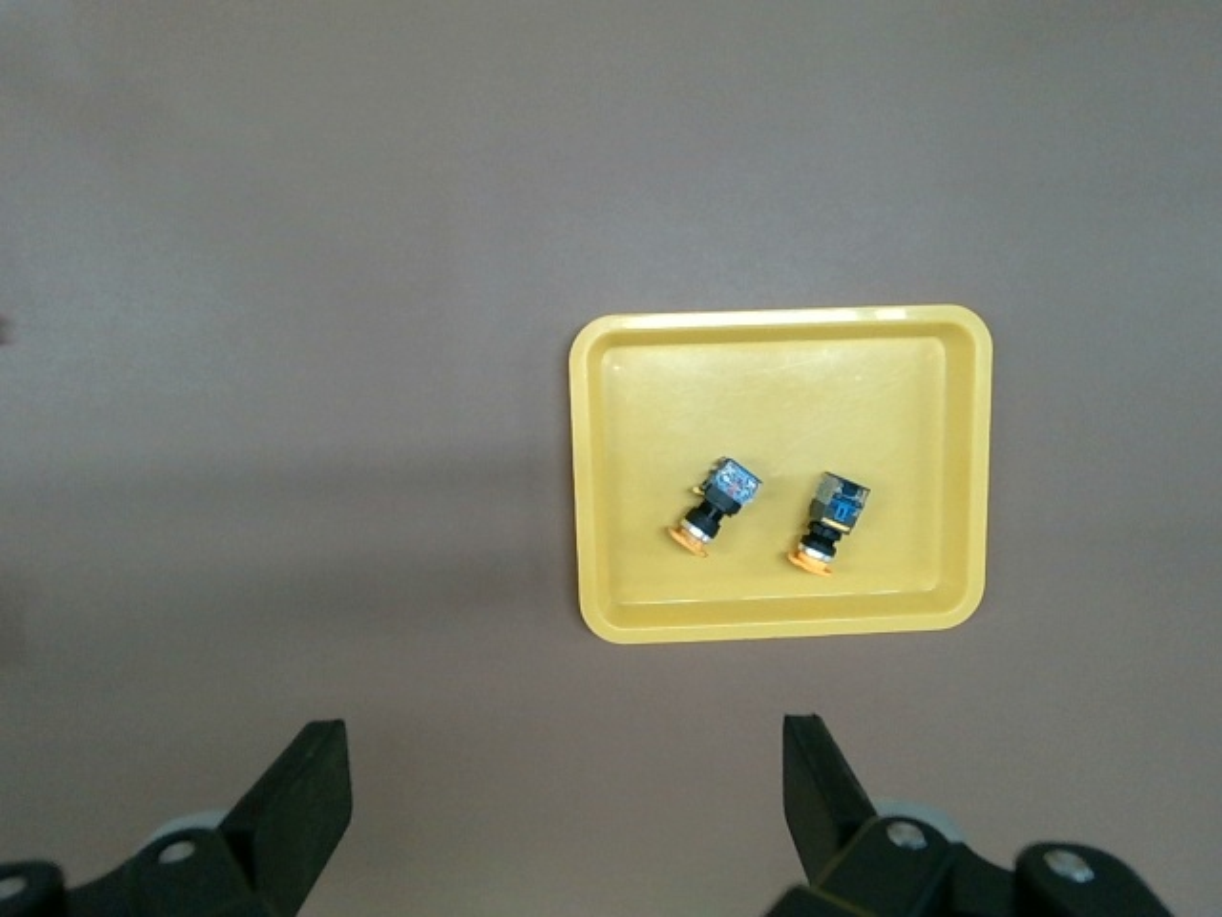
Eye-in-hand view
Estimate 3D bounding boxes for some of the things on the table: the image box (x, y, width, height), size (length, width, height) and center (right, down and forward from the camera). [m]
1. yellow tray: [569, 306, 422, 338], [0.330, 0.262, 0.025], [0.137, 0.013, 0.598] m

